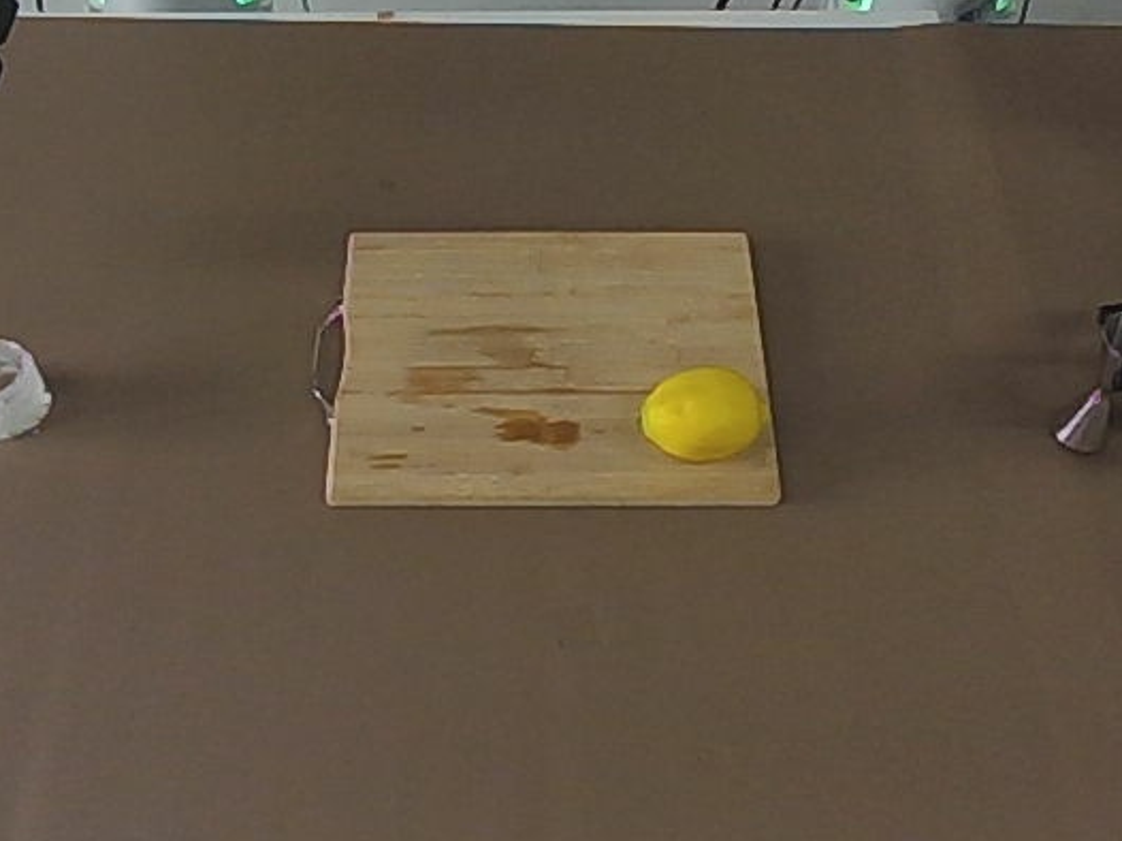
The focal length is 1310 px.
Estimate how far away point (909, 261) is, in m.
1.088
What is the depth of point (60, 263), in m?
1.079
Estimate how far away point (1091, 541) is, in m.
0.942
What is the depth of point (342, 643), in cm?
89.5
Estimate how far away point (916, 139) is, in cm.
117.1
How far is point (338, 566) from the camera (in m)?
0.927
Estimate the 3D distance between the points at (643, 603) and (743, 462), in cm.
12.7
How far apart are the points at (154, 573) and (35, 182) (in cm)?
39.4
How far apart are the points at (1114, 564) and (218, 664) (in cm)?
63.0
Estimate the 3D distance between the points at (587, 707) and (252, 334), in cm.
39.1
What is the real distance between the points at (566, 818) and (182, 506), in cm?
34.7
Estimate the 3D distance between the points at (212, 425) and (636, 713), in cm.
37.8
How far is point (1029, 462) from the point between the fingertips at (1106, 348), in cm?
11.1
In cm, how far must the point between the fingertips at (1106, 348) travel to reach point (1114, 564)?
15.5
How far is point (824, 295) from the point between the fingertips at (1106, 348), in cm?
22.5
